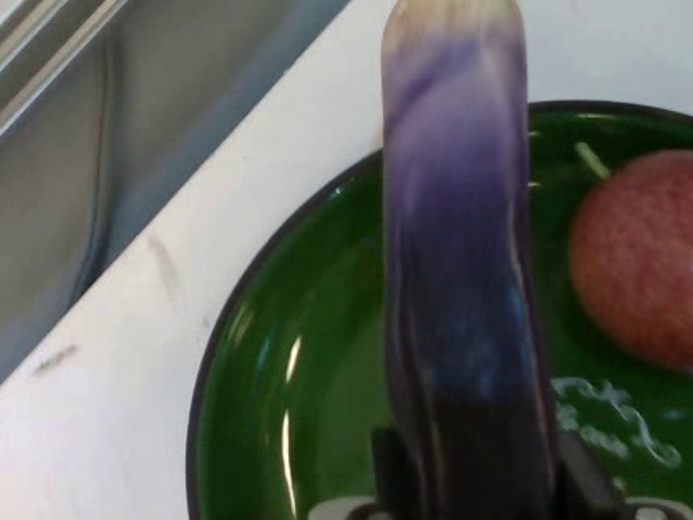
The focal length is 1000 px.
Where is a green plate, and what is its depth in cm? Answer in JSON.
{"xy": [289, 401], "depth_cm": 34.1}
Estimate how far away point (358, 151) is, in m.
0.371
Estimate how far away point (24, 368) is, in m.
0.375
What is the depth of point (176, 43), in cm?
50.6
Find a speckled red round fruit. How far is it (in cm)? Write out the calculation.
Location: (687, 260)
Endpoints: (687, 151), (687, 368)
Apparent size = 368 - 151 = 217 px
Real size ~ 6.1 cm
Distance from the camera = focal length * real size / apparent size = 1000 * 6.1 / 217 = 28.1 cm
